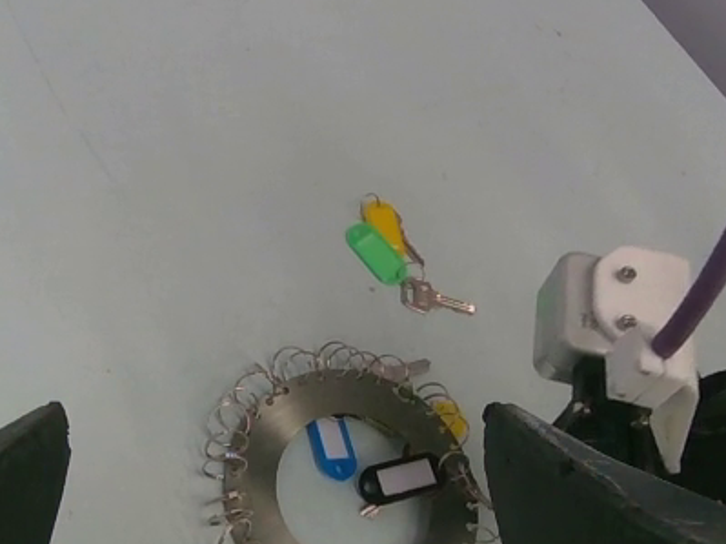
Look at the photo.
The gripper backs away from the metal key near (x=419, y=297) by moving to the left.
Relative to the gripper's fingertips, the more distant of the blue tag near (x=335, y=457) and the green key near (x=375, y=251) is the green key.
The way the metal key near (x=419, y=297) must go, vertically in the frame, to land at the blue tag near (x=335, y=457) is down.
